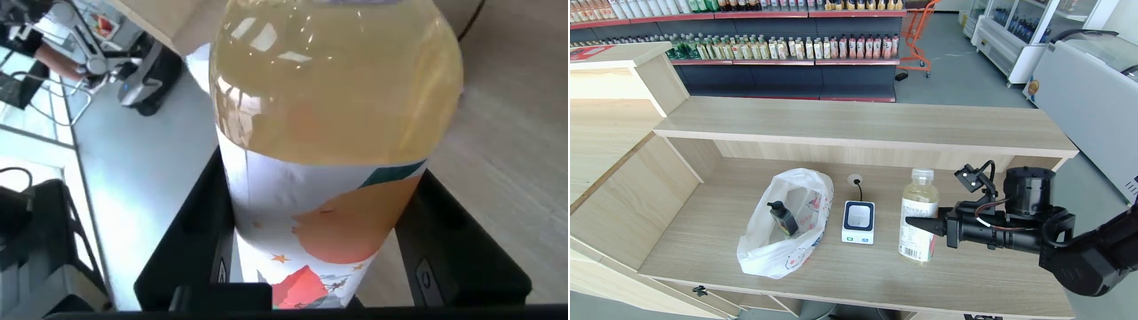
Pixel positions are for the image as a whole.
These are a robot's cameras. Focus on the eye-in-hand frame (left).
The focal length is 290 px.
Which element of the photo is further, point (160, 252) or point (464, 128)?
point (464, 128)

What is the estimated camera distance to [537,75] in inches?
12.00

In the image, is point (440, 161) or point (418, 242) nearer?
point (418, 242)

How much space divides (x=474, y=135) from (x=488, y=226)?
9.9 cm

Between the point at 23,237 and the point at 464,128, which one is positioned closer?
the point at 464,128

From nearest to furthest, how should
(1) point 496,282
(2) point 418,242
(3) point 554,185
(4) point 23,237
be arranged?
(1) point 496,282 → (2) point 418,242 → (3) point 554,185 → (4) point 23,237

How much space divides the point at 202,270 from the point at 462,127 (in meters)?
0.346

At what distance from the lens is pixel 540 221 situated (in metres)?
0.262

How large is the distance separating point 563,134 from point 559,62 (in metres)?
0.082

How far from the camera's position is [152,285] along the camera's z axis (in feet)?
0.219

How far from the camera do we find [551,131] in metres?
0.281

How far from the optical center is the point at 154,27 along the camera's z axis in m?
0.700

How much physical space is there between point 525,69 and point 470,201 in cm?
15.9

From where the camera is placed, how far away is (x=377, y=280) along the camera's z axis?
317mm

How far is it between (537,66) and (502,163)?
4.56 inches

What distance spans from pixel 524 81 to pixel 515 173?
0.346ft

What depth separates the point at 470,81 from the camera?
1.112 feet

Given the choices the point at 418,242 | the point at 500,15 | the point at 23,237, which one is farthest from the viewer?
the point at 23,237

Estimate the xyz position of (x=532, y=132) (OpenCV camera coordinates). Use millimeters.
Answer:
(251, -27, 289)

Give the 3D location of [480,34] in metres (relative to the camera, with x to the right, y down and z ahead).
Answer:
(0.243, -0.154, 0.353)

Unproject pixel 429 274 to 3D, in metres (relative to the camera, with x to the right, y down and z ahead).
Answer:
(0.041, 0.032, 0.080)

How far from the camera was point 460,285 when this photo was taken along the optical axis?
0.066 metres

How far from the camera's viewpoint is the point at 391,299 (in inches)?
11.91
